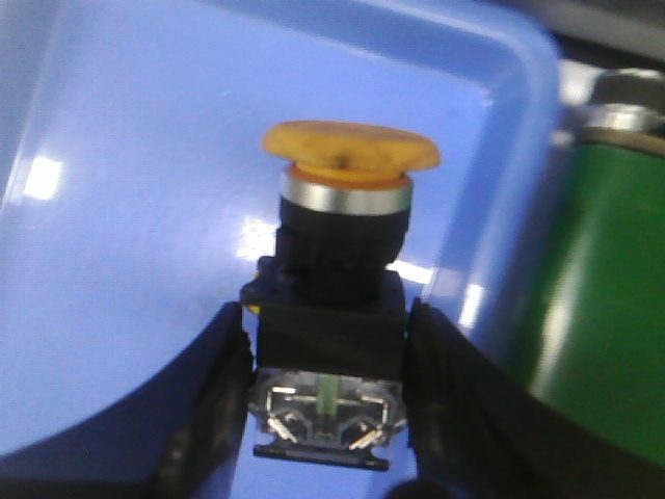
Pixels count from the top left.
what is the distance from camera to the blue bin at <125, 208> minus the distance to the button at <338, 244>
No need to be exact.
Around 12 centimetres
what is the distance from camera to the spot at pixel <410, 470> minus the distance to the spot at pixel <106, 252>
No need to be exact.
Around -4 centimetres
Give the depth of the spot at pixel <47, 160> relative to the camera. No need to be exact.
Around 23 centimetres
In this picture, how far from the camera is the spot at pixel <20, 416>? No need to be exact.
Around 23 centimetres
